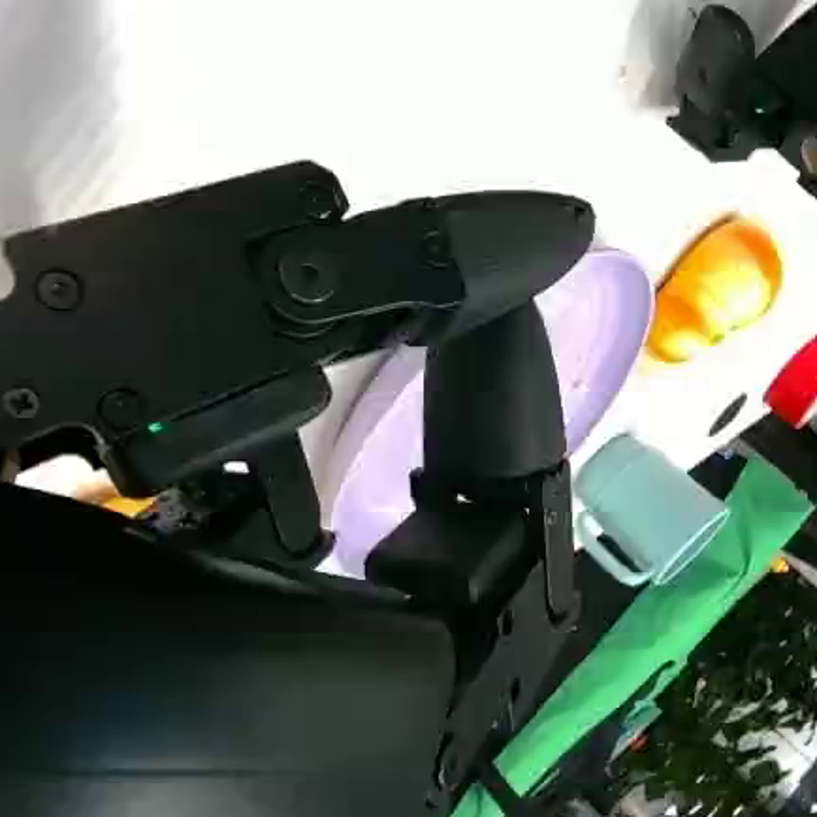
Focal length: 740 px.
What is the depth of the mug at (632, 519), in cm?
54.7
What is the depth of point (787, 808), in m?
4.57
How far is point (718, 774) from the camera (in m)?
4.22
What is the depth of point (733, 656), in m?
4.16
